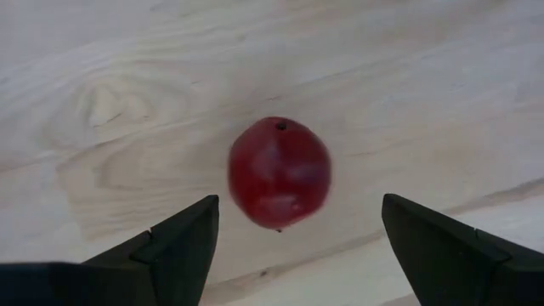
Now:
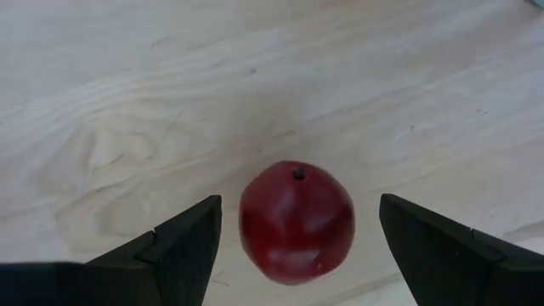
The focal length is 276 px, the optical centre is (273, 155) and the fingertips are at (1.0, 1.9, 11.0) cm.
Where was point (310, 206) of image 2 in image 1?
[291, 155]
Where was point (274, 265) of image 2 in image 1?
[257, 208]
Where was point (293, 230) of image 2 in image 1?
[275, 176]
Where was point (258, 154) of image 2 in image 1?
[248, 115]
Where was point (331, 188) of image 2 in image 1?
[311, 139]
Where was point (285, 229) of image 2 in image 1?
[267, 176]
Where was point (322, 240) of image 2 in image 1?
[301, 186]
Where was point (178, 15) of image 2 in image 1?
out of view
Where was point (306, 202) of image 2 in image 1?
[287, 150]
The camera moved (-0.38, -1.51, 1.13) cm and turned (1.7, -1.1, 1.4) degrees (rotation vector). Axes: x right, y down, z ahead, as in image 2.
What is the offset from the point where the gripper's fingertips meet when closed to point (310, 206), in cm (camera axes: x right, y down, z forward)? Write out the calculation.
Same point in image 1: (291, 155)
Lens distortion: small
With the camera's turn undone = (291, 155) rotated by (-1.7, 1.1, -1.4) degrees = (296, 163)
Disparity in y = 163 - 206 = -43 px
Pixels from centre = 163 - 155 = 8 px
Depth = (focal length × move down - pixels from centre × move ahead) / disparity = (276 × (-1.51) - 8 × 1.13) / (-43) = (-416.76 - 9.04) / (-43) = -425.8 / (-43) = 9.9 cm
Right of the camera = (x - centre x) × depth / focal length = (310 - 273) × 9.9 / 276 = 1.3 cm
Down from the camera = (y - centre y) × depth / focal length = (206 - 155) × 9.9 / 276 = 1.8 cm
From the fingertips = (right, down, depth) - fingertips = (1.3, 1.8, 9.9) - (1.0, 1.9, 11.0) = (0.3, -0.1, -1.1) cm
If I closed now, would that point be between the fingertips? yes
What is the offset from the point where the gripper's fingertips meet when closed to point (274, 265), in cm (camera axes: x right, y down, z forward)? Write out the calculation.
Same point in image 1: (257, 208)
Lens distortion: small
With the camera's turn undone = (257, 208) rotated by (-1.7, 1.1, -1.4) degrees = (264, 217)
Disparity in y = 217 - 265 = -48 px
Pixels from centre = 217 - 155 = 62 px
Depth = (focal length × move down - pixels from centre × move ahead) / disparity = (276 × (-1.51) - 62 × 1.13) / (-48) = (-416.76 - 70.06) / (-48) = -486.82 / (-48) = 10.1 cm
Right of the camera = (x - centre x) × depth / focal length = (274 - 273) × 10.1 / 276 = 0.0 cm
Down from the camera = (y - centre y) × depth / focal length = (265 - 155) × 10.1 / 276 = 4.0 cm
From the fingertips = (right, down, depth) - fingertips = (0.0, 4.0, 10.1) - (1.0, 1.9, 11.0) = (-1.0, 2.1, -0.9) cm
If I closed now, would that point be between the fingertips? maybe
